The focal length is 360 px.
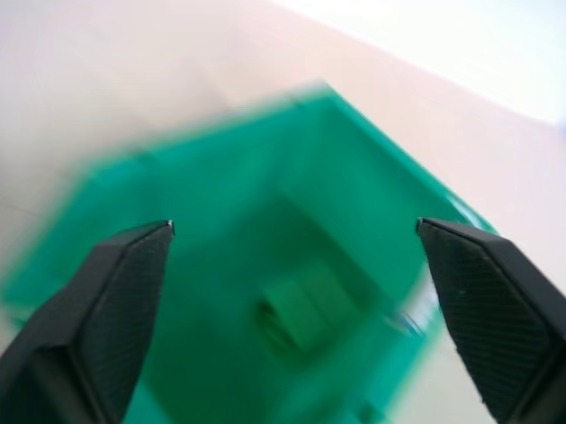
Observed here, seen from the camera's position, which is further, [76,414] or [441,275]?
[441,275]

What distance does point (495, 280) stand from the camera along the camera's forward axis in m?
0.068

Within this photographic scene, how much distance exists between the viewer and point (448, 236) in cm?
8.5

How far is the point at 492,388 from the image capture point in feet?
0.229

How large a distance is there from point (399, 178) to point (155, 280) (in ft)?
0.547

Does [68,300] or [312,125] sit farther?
[312,125]

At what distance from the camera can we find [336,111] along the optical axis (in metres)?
0.220

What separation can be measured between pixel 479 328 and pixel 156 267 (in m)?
0.074

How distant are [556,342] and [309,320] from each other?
0.163 metres

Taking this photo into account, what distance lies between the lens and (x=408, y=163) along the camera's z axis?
211mm

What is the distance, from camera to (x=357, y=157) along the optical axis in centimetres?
22.5

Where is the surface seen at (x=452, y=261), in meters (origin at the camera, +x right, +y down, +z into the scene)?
(0.040, 0.012, 0.084)

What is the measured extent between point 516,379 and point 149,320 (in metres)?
0.075

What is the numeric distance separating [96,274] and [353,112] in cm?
18.9

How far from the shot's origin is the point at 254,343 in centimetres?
19.1

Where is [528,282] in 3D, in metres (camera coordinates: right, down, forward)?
(0.045, 0.013, 0.064)

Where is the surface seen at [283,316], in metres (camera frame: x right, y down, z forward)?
(0.000, 0.061, 0.207)

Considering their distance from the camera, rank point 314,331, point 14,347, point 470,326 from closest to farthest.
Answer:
point 14,347, point 470,326, point 314,331

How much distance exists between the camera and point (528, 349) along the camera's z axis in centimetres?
6.1

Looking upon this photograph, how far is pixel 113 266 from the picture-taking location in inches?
2.62

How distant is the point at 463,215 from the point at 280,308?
114mm

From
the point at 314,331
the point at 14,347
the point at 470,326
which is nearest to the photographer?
the point at 14,347
